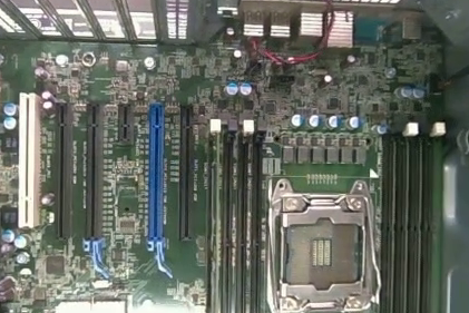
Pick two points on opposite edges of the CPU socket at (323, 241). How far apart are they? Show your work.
Physical span ≈ 8.3 cm
Endpoints: (323, 194), (323, 312)
Span in pixels = 312 − 194 = 118 px
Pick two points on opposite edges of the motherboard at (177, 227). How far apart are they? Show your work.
Physical span ≈ 30.2 cm
Endpoints: (3, 228), (436, 226)
Span in pixels = √((436 − 3)² + (228 − 226)²) = 433 px
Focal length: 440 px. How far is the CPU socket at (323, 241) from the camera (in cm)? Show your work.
Distance = focal length × physical span / span in pixels = 440 × 8.3 / 118 = 30.9 cm
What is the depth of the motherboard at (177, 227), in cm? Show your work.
Distance = focal length × physical span / span in pixels = 440 × 30.2 / 433 = 30.7 cm
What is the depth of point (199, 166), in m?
0.304
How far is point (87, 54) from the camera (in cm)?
29.5
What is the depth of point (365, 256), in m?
0.313
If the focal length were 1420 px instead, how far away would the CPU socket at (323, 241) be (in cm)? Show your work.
Distance = focal length × physical span / span in pixels = 1420 × 8.3 / 118 = 99.9 cm
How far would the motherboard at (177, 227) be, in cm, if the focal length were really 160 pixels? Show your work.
Distance = focal length × physical span / span in pixels = 160 × 30.2 / 433 = 11.2 cm
